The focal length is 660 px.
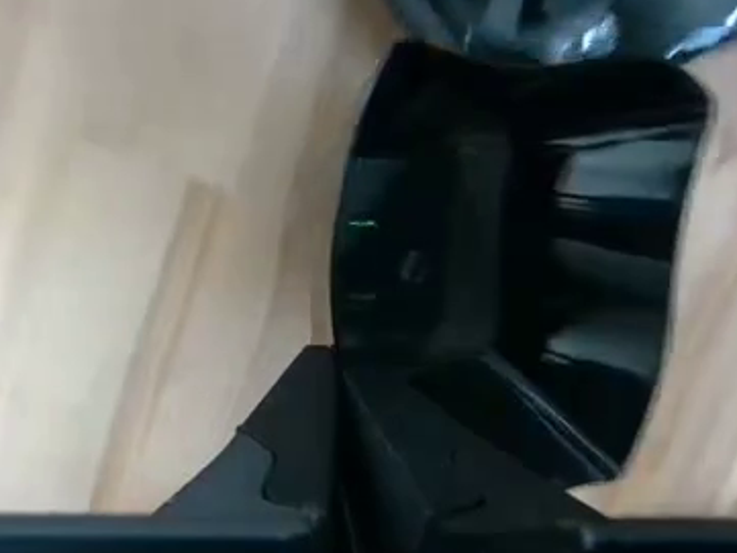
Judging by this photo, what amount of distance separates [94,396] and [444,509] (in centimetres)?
15.3

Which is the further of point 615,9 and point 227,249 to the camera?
point 227,249

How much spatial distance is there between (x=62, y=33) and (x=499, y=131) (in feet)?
0.383

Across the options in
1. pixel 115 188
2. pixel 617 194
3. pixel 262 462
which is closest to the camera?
pixel 262 462

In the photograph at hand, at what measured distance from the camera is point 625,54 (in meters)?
0.166

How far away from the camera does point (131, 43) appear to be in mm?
170

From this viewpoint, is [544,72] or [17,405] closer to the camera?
[544,72]

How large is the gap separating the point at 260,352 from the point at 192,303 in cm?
2.4

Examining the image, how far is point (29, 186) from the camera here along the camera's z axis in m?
0.172

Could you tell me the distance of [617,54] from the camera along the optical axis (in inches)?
6.50

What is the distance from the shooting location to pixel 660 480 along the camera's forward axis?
222 mm

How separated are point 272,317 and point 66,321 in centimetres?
6.0

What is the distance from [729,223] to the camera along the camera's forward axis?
0.209 meters

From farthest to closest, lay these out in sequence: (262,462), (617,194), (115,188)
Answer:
1. (115,188)
2. (617,194)
3. (262,462)

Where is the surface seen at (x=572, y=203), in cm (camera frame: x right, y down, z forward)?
(4.7, -1.7, 16.1)

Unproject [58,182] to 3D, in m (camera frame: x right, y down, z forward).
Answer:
(-0.086, -0.026, 0.173)

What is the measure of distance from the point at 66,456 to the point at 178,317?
0.055 m

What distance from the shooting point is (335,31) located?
7.04 inches

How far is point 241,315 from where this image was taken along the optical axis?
0.189 m

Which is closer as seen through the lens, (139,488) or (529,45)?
(529,45)

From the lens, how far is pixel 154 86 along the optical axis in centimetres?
17.3

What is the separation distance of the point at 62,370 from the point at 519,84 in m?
0.146

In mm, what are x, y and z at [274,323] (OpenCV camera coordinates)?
(-28, 14, 191)
